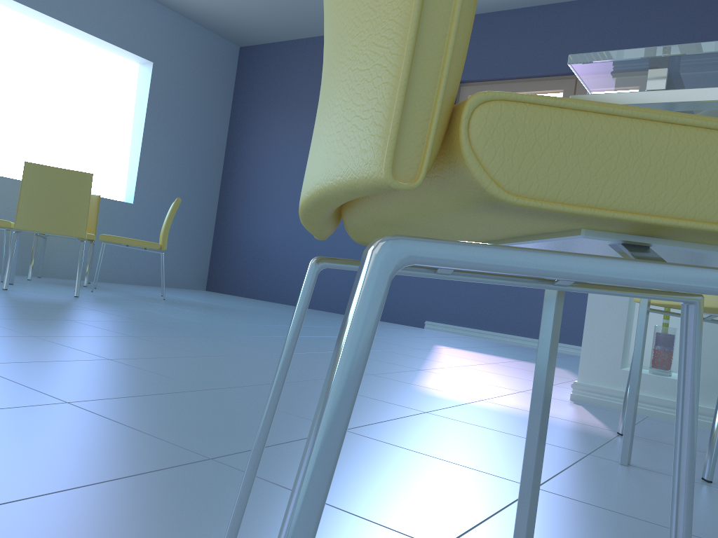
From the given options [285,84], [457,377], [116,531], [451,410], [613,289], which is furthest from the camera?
[285,84]

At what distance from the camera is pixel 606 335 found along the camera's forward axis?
2.05m

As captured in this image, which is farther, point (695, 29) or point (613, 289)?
point (695, 29)

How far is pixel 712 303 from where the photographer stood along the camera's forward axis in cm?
126

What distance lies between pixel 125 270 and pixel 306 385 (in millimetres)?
4265

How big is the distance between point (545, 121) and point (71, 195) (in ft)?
12.0

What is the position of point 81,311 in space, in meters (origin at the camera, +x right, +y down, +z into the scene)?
(-1.24, 0.19, 2.78)

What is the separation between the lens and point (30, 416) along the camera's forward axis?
1.04 metres

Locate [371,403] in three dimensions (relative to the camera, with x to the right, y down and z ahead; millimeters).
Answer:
(32, 336, 1555)

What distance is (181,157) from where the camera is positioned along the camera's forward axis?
5.86m

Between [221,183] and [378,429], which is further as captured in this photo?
[221,183]

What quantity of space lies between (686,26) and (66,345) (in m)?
4.12

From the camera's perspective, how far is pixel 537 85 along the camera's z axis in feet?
15.1

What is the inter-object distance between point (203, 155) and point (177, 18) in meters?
1.25

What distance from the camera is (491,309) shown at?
15.0 ft

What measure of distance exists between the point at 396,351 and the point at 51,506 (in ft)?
7.39

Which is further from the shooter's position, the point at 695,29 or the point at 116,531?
the point at 695,29

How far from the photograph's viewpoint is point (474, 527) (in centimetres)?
81

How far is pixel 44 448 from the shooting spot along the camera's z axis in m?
0.89

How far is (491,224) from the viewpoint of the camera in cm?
28

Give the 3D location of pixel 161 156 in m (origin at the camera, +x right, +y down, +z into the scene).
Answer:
(-1.80, -1.03, 5.67)

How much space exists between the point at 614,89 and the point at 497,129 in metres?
0.65

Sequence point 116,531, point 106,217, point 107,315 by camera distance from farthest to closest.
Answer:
point 106,217 → point 107,315 → point 116,531
